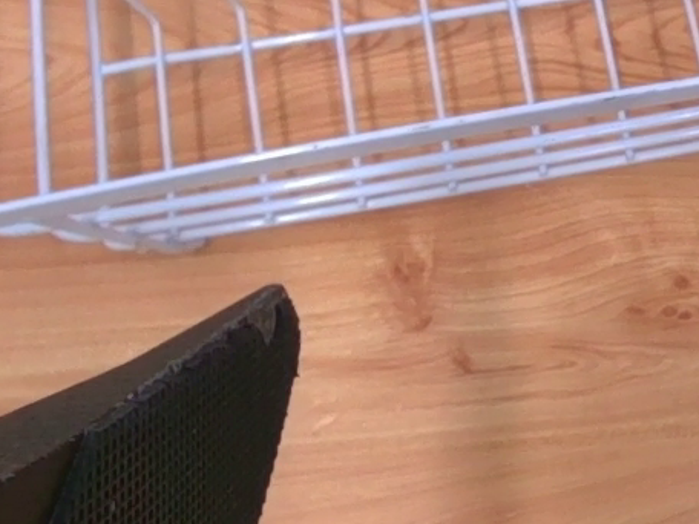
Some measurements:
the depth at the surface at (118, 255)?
36.5cm
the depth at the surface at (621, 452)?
31.7cm
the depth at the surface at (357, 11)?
37.1cm
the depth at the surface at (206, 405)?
12.2cm
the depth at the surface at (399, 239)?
34.8cm
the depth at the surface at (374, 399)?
33.6cm
